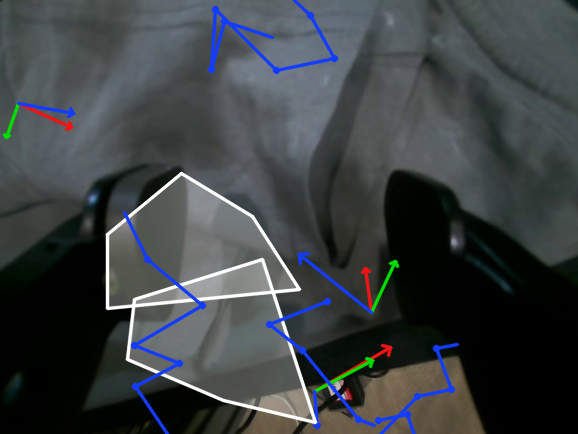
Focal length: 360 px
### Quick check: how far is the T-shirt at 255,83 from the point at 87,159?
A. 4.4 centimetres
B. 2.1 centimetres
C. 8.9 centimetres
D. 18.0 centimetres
C. 8.9 centimetres

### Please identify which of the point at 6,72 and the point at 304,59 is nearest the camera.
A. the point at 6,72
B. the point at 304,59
B. the point at 304,59

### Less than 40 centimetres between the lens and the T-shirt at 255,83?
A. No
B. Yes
B. Yes

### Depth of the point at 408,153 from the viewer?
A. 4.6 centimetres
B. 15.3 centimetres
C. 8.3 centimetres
B. 15.3 centimetres

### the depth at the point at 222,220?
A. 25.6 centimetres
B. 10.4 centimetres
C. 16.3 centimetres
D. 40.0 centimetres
C. 16.3 centimetres

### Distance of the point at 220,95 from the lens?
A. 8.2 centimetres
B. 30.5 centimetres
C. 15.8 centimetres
C. 15.8 centimetres

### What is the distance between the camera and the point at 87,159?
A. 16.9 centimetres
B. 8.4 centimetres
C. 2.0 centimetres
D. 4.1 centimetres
A. 16.9 centimetres

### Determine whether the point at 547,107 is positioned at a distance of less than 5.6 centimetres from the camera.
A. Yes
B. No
B. No

